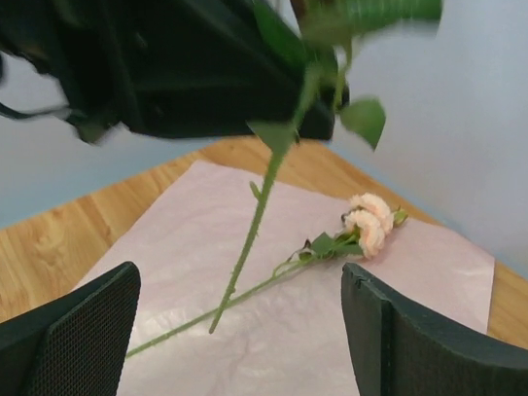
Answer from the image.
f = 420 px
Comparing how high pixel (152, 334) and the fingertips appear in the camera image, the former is lower.
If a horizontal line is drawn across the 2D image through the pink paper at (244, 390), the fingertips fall above it.
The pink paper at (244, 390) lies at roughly 0.483 meters from the camera.
